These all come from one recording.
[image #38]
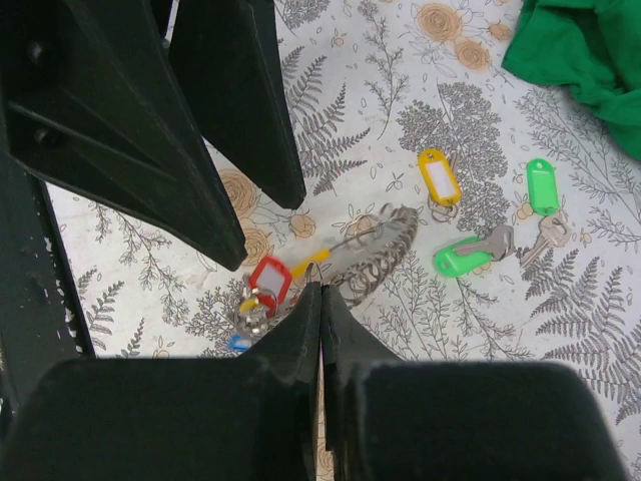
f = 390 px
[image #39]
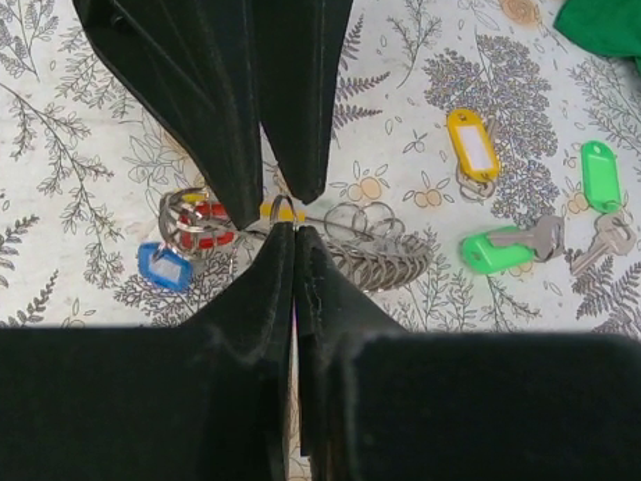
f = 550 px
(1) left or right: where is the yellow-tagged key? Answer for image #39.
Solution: right
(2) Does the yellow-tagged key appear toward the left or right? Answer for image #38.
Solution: right
